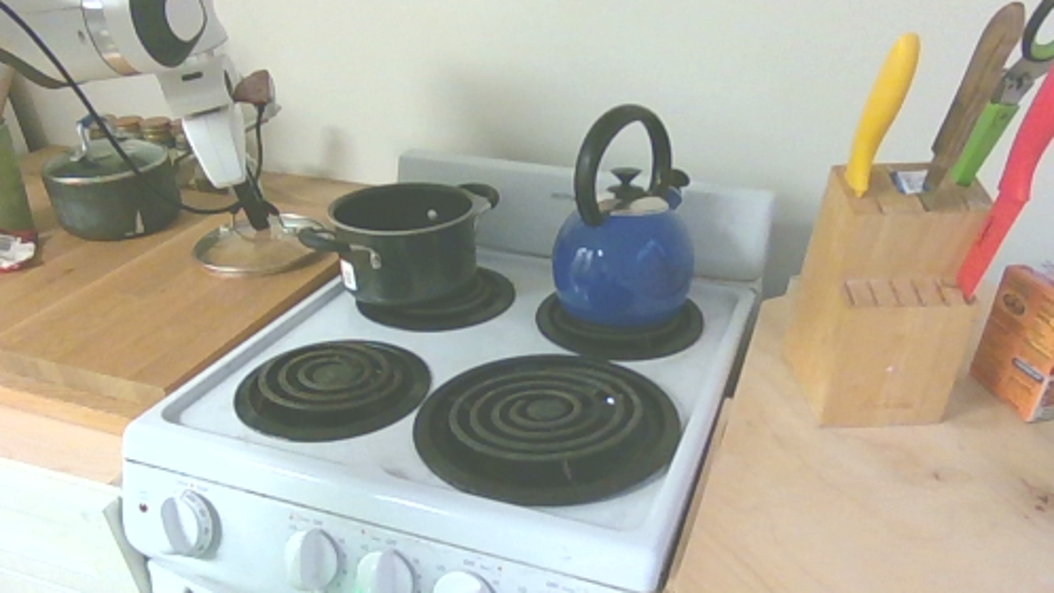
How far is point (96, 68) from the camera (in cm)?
77.4
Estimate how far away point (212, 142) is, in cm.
85.6
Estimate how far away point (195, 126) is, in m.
0.85
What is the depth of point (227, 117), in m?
0.85
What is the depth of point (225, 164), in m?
0.87
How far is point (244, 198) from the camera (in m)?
0.98
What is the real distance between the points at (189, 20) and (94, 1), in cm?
8.2
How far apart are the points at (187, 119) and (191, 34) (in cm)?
9.1
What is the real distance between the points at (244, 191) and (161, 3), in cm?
25.1
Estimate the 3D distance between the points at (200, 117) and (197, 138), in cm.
2.2
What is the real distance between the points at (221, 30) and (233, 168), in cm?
14.5
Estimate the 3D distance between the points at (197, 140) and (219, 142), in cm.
2.1
